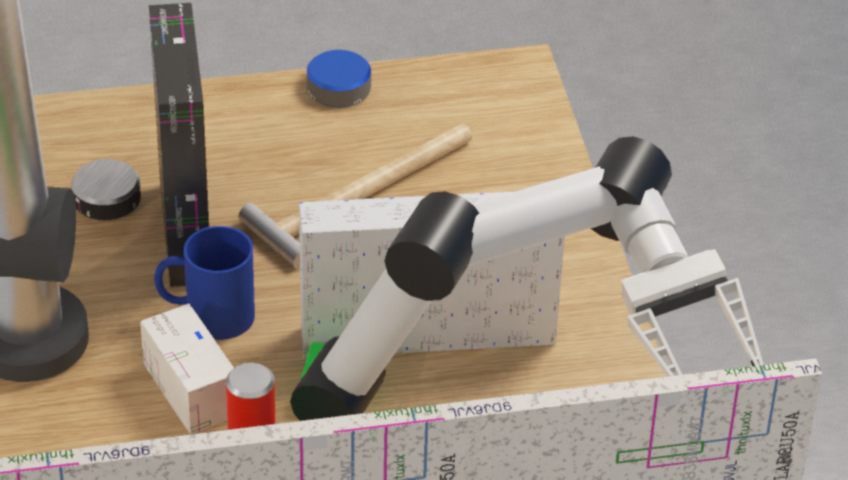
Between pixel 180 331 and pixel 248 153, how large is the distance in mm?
405

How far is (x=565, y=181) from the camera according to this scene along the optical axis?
2.57m

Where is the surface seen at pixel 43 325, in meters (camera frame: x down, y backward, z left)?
(0.098, -2.869, 0.437)

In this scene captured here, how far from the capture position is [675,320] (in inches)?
155.75

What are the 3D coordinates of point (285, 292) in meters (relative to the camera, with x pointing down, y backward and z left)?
(0.063, -3.003, 0.166)

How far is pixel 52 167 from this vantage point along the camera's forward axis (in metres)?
3.16

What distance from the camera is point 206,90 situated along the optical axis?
10.761ft

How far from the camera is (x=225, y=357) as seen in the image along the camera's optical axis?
2.82 metres

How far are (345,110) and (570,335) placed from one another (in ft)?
1.62

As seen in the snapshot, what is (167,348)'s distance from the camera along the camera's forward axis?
2.83 metres

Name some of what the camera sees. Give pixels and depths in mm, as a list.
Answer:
- box [187,367]: 2808 mm

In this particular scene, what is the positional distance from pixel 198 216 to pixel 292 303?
6.26 inches

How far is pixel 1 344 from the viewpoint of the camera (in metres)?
2.88

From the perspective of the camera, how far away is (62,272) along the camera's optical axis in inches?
110.23

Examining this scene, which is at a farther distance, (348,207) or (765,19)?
(765,19)

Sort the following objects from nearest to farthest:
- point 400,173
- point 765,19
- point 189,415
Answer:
1. point 189,415
2. point 400,173
3. point 765,19

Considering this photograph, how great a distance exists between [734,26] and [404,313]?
2.10 m
